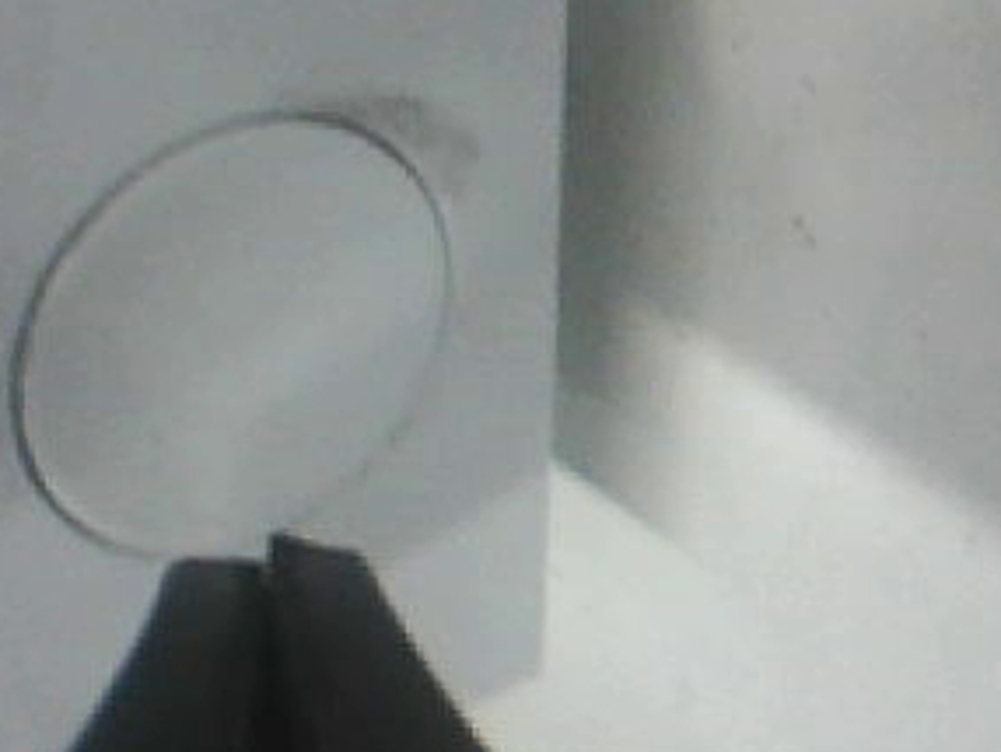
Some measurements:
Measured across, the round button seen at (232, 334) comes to 3.7 centimeters.
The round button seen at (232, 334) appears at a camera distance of 13.0 centimeters.
